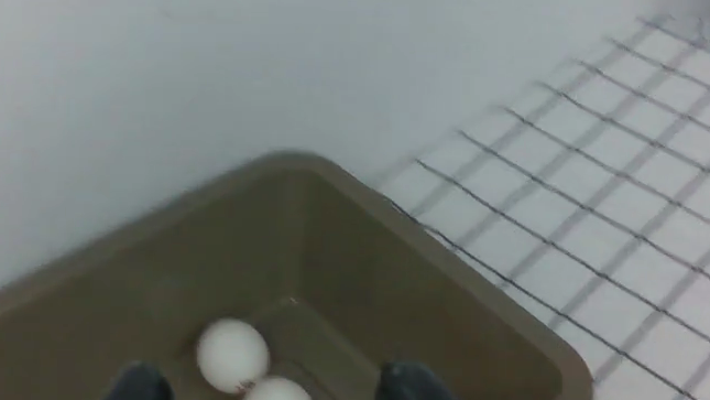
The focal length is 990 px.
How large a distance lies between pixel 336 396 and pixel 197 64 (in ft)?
0.679

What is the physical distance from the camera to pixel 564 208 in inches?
28.02

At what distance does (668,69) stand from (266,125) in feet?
1.324

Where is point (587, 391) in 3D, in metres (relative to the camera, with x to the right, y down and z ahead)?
(0.109, 0.091, 0.486)

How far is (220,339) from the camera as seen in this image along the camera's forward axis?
21.76 inches

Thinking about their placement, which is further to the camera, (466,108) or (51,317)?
(466,108)

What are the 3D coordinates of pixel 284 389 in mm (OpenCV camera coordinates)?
(-38, 101, 532)

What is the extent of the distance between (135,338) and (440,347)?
170mm

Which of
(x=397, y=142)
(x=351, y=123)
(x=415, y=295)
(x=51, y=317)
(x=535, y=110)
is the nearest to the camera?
(x=51, y=317)

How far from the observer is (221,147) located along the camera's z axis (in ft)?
1.873

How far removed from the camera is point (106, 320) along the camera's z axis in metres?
0.529

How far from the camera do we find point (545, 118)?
78.5 cm

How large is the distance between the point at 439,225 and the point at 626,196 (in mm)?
140

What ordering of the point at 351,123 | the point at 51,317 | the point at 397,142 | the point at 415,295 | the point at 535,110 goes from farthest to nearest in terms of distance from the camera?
the point at 535,110
the point at 397,142
the point at 351,123
the point at 415,295
the point at 51,317

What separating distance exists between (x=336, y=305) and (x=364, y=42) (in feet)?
0.535

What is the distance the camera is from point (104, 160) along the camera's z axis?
1.663ft

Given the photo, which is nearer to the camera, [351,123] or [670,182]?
[351,123]

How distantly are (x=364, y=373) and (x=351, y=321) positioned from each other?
0.103ft

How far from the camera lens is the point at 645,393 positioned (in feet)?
1.972

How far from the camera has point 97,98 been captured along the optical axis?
47.9cm

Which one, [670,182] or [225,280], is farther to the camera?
[670,182]

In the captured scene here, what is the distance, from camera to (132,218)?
54.8 cm

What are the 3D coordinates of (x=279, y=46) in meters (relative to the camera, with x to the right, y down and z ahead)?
(-0.043, -0.087, 0.559)
